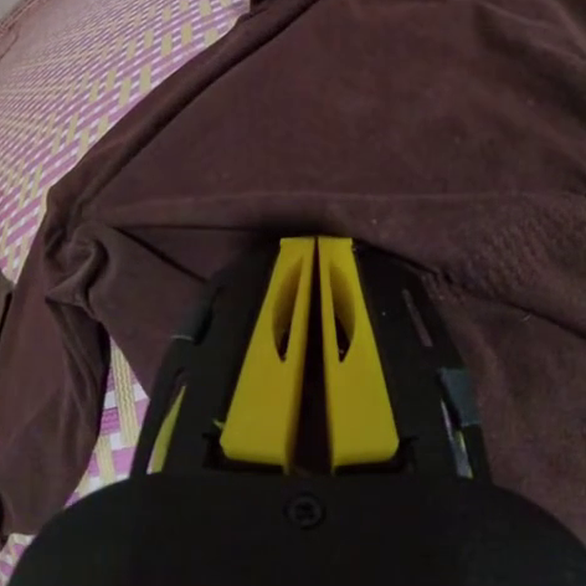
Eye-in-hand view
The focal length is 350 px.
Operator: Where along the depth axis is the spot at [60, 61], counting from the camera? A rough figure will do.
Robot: 47 centimetres.
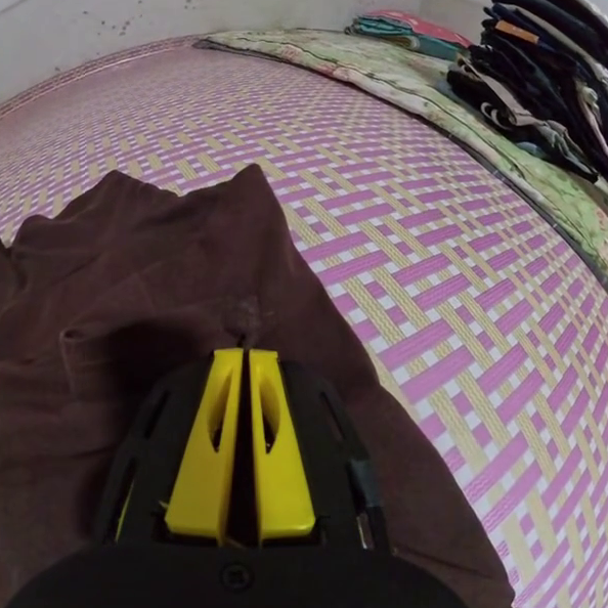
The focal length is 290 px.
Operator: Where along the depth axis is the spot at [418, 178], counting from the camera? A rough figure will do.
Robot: 34 centimetres.
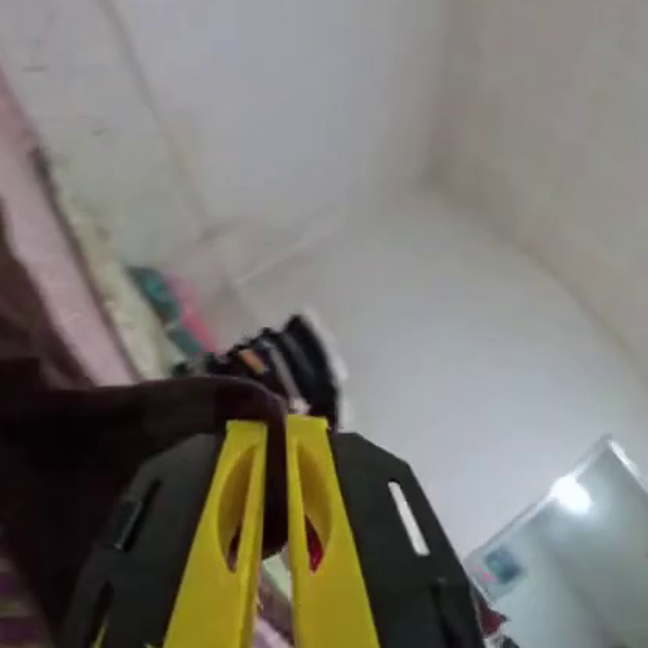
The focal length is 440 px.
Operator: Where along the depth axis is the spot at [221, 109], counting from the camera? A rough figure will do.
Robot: 185 centimetres.
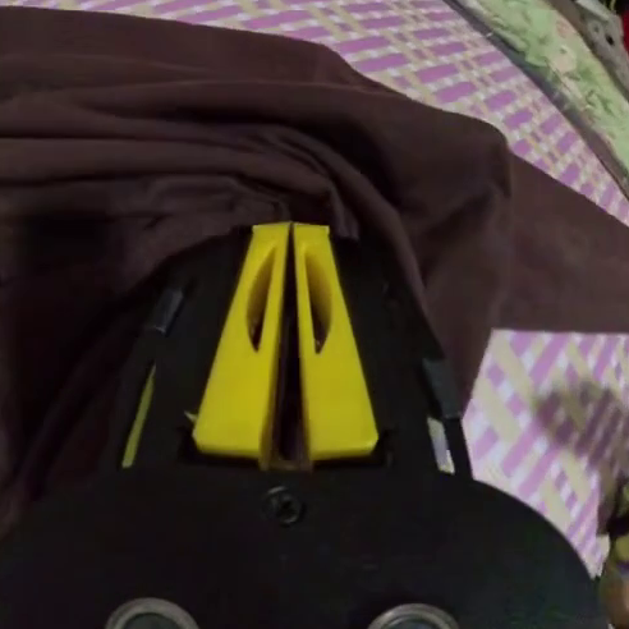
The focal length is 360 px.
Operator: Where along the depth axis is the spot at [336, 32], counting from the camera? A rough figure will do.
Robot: 25 centimetres.
